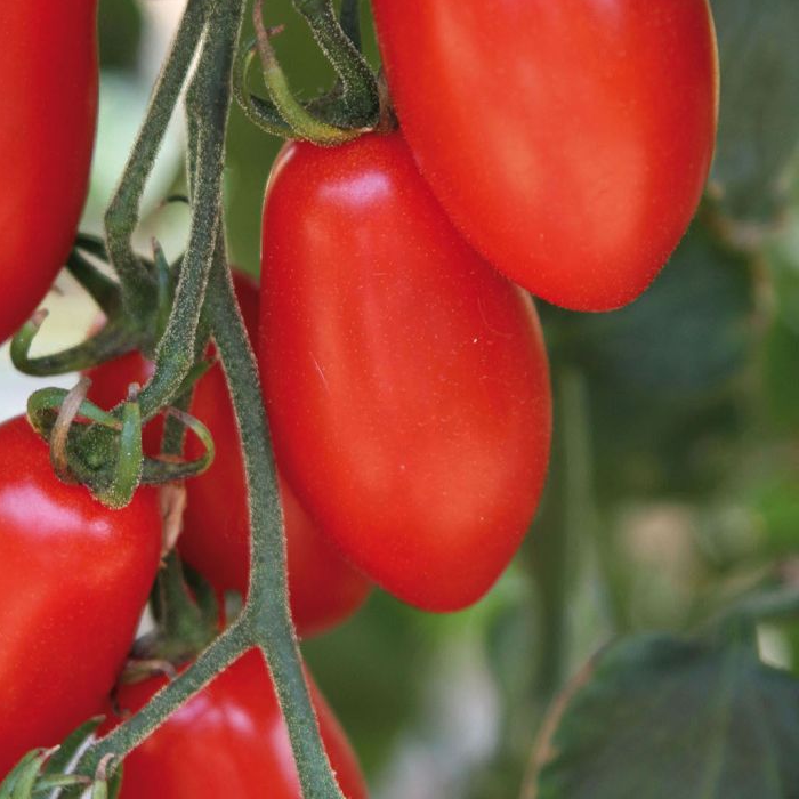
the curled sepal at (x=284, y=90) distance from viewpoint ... 313 mm.
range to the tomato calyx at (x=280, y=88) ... 312 mm.
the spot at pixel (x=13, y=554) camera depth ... 332 mm.
